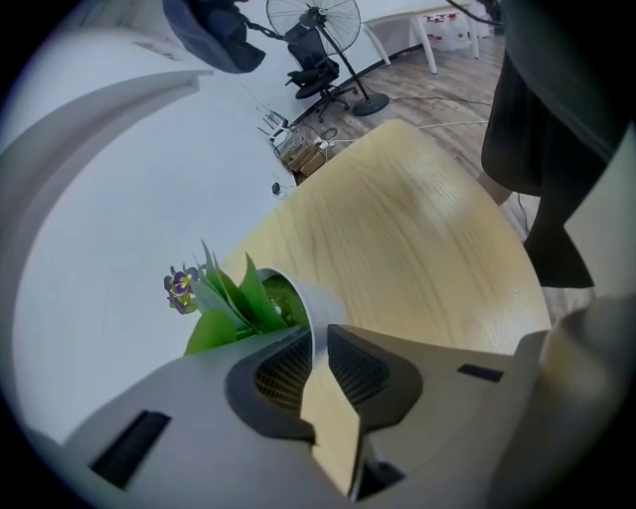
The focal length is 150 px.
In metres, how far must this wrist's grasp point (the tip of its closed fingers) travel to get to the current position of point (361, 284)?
0.081

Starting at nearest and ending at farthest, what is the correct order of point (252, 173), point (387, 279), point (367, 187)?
point (387, 279)
point (367, 187)
point (252, 173)

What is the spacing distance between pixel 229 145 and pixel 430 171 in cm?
115.5

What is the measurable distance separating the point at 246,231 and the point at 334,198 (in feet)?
1.721

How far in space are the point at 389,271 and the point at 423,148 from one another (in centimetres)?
18.1

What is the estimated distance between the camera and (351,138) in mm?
1223

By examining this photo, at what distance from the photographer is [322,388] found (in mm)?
169

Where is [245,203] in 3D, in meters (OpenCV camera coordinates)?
(-0.371, -0.257, 0.698)

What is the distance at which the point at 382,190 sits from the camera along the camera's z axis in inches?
7.26

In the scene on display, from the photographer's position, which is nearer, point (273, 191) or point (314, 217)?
point (314, 217)

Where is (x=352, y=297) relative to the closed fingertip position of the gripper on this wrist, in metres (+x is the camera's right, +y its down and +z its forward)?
(0.033, 0.001, 0.069)

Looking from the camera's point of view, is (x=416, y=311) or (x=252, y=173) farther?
(x=252, y=173)

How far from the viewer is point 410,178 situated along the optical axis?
0.538 feet

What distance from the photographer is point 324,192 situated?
241 mm

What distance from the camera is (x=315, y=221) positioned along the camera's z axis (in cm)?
23.8

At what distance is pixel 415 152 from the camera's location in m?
0.164

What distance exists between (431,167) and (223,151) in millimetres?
1048

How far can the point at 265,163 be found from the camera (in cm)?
107.0

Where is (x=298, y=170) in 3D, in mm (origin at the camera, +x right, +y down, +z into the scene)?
(-207, -860, 1419)

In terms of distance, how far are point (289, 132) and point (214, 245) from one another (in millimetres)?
1362

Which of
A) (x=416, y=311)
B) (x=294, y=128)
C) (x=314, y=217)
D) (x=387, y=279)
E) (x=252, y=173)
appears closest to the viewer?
(x=416, y=311)

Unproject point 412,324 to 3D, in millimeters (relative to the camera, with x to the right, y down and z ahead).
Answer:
(99, 75, 134)

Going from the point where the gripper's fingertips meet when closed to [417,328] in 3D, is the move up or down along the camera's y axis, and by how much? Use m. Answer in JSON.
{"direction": "down", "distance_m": 0.025}

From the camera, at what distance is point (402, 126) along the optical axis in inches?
7.10

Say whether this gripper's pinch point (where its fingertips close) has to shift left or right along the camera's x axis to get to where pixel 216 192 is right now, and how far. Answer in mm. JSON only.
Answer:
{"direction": "left", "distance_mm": 467}

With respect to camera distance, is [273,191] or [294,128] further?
[294,128]

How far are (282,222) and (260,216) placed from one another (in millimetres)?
536
